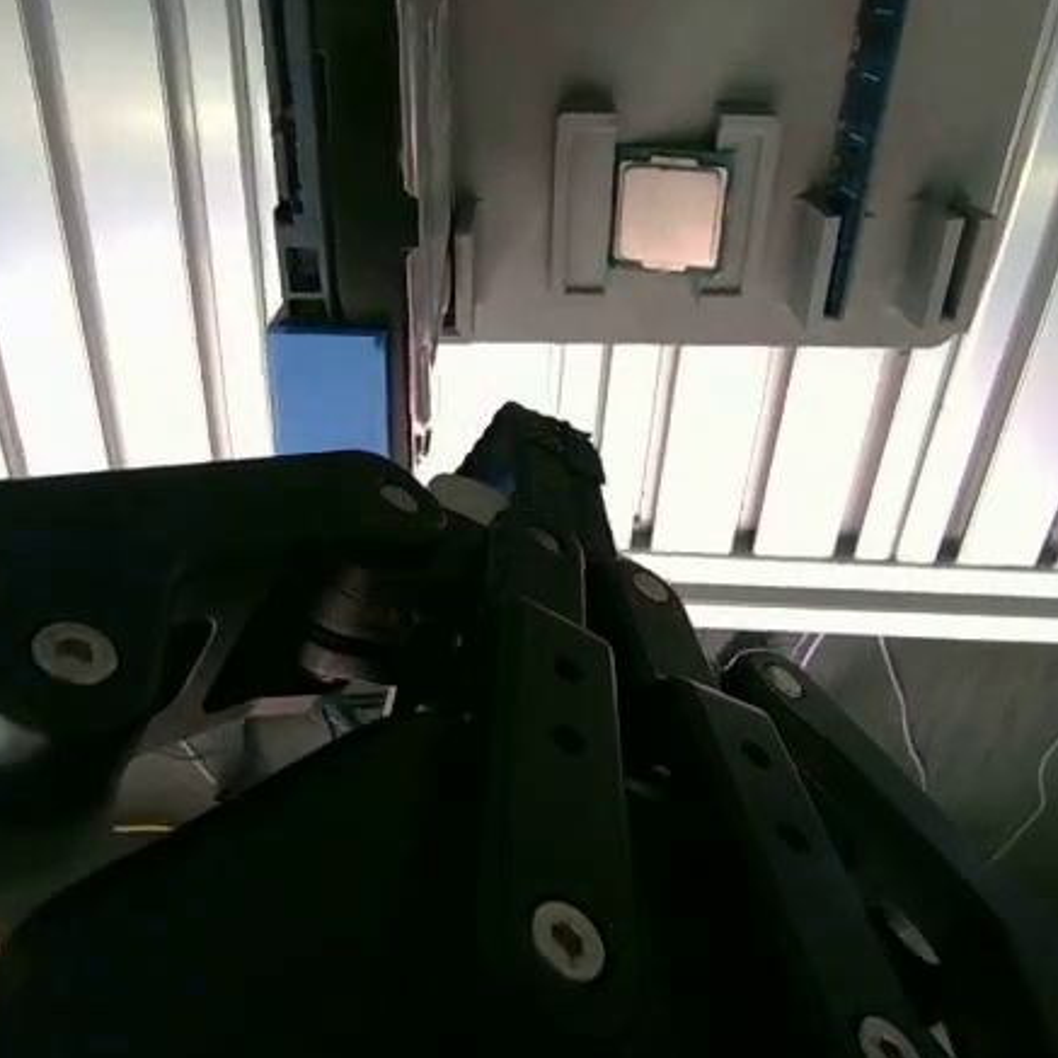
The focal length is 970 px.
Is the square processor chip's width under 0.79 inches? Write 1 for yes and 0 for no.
0
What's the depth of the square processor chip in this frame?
11.5 inches
